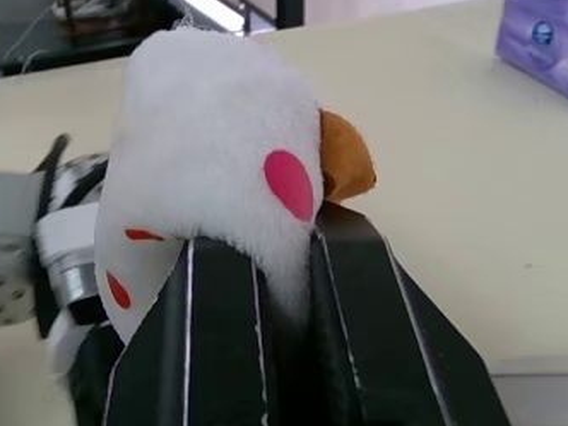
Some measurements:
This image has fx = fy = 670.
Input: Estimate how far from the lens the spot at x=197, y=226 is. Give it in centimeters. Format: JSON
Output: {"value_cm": 7.8}
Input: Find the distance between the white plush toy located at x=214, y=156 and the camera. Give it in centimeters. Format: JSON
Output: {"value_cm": 8.3}
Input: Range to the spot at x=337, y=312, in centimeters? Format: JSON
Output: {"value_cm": 6.8}
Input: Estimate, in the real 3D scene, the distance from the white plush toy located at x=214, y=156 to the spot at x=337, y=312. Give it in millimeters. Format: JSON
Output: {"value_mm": 27}
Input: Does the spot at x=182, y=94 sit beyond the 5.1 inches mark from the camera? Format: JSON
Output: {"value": false}
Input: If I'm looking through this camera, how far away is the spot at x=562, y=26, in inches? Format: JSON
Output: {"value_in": 22.8}
